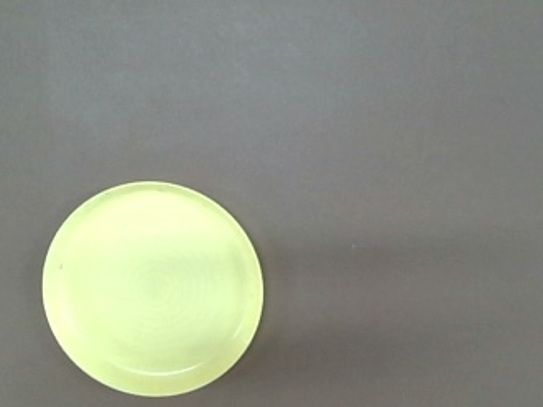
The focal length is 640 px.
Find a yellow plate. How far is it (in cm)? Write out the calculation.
Pixel: (153, 290)
Edge pixels: (41, 289), (264, 289)
Size in the image = 264 - 41 = 223 px
Physical size: about 18.7 cm
Depth = focal length * physical size / size in the image = 640 * 18.7 / 223 = 53.7 cm
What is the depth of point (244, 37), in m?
0.513
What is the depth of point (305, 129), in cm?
52.7
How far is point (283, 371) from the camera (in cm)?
56.5
